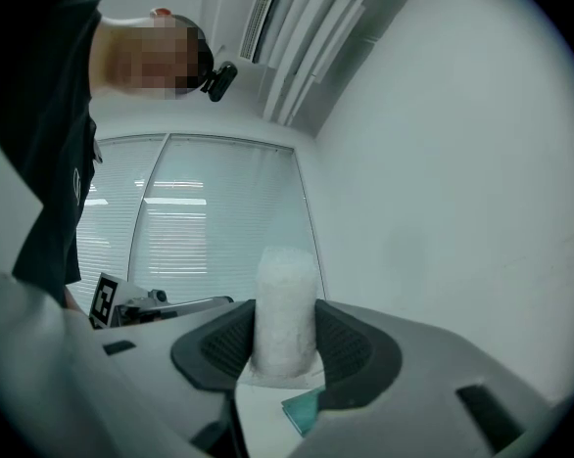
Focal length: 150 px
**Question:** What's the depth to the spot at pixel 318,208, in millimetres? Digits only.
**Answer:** 1117

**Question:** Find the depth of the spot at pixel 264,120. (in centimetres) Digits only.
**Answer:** 141.7

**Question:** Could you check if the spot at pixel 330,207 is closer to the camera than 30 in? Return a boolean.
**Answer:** False

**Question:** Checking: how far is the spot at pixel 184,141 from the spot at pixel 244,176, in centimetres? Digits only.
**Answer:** 64.8

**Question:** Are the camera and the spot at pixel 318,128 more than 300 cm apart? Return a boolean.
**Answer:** False

